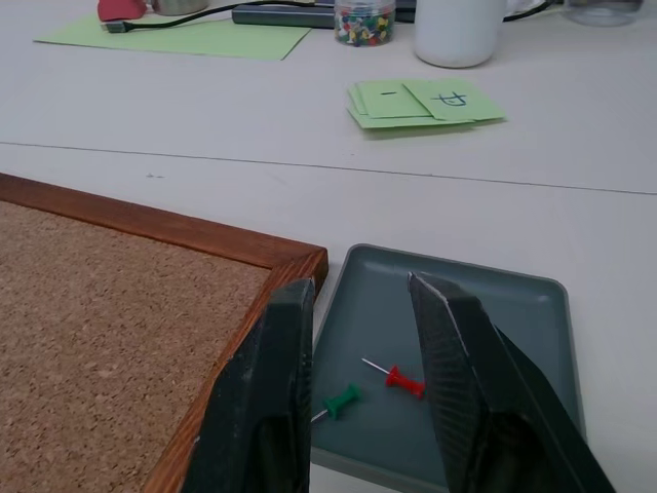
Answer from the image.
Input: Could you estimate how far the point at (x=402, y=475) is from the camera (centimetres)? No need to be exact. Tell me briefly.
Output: Relative to the camera, the point at (x=402, y=475) sits at a depth of 12 cm.
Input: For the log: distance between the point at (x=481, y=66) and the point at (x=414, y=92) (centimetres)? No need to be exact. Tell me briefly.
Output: The point at (x=481, y=66) and the point at (x=414, y=92) sit about 9 cm from each other.
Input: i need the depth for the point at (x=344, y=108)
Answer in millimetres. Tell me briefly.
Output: Measured from the camera, the point at (x=344, y=108) is 301 mm away.
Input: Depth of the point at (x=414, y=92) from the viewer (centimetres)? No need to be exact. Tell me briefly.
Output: In this image, the depth of the point at (x=414, y=92) is roughly 30 cm.
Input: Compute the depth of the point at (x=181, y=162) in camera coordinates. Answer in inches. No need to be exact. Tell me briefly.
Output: The z-distance from the camera to the point at (x=181, y=162) is 10 in.
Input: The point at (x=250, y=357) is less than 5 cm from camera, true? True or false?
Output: False.
